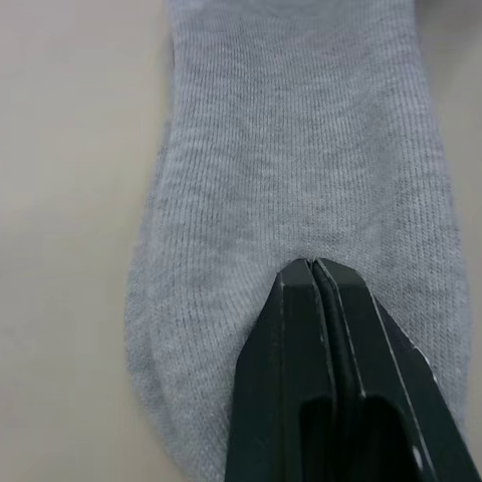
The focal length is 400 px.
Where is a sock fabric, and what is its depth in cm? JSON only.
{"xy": [302, 151], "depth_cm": 10.9}
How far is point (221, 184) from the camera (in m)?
0.101
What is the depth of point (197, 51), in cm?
11.5
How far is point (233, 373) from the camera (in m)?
0.074
